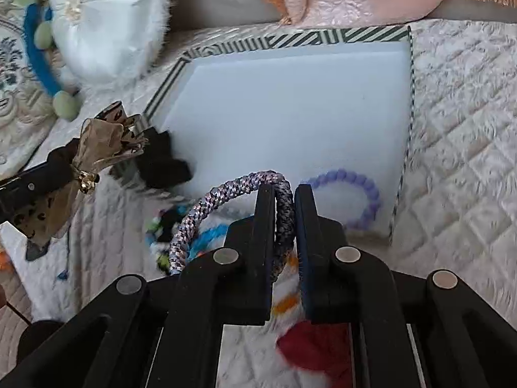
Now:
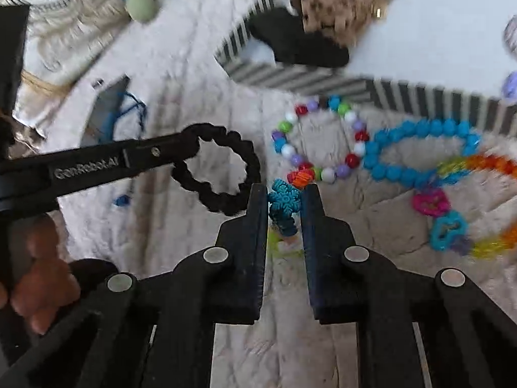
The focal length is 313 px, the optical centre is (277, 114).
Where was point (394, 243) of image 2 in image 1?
hidden
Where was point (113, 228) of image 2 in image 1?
[59, 296]
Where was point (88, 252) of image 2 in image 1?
[46, 314]
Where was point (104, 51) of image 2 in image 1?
[40, 146]
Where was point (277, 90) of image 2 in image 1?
[152, 197]
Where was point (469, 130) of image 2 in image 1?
hidden
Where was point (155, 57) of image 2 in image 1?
hidden
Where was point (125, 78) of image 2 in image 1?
hidden
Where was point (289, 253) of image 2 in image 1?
hidden
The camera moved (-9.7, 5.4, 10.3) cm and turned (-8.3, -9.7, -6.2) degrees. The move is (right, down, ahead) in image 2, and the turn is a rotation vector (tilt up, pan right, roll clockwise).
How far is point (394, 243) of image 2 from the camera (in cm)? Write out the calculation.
Match in image 1: hidden, so can't triangulate
Depth: about 15.7 cm
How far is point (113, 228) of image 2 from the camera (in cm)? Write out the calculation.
Match in image 1: (59, 296)
Lens distortion: too large to triangulate
Depth: about 26.1 cm
